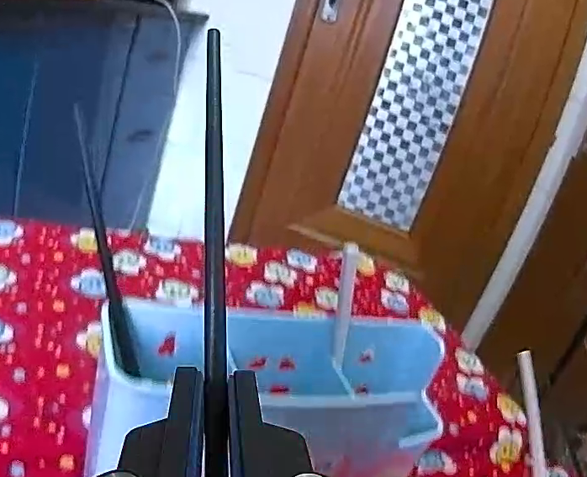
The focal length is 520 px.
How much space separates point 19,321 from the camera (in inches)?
13.26

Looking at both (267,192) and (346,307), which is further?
(267,192)

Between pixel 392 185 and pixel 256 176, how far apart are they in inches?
16.99

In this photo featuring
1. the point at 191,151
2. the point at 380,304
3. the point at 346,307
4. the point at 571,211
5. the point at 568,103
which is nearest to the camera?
the point at 346,307

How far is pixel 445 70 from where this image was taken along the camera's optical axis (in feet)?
4.78

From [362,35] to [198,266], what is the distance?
1184mm

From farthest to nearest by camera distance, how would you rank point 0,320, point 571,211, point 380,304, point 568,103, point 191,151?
point 191,151 > point 568,103 > point 571,211 > point 380,304 > point 0,320

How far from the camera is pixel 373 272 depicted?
0.62 meters

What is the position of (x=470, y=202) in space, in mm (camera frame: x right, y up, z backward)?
(559, 113, -1568)

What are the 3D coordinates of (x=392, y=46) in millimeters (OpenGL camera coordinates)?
(306, 567, -1461)

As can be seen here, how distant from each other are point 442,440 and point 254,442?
34.1 centimetres

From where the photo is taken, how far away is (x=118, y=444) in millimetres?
200

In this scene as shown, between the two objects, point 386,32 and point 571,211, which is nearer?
point 571,211

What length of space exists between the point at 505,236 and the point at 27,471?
157.5 cm

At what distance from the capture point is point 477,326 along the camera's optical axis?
164.4 cm

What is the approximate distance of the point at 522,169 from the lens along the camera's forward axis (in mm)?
1498

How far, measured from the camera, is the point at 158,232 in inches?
70.59

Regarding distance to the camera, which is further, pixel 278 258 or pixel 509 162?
pixel 509 162

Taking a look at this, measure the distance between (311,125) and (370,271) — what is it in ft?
3.39

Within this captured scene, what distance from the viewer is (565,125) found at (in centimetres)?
141.9

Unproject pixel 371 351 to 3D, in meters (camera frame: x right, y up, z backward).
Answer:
(0.047, -0.067, -0.303)

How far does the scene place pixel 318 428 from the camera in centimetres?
22.1

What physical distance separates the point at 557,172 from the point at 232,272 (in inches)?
50.59
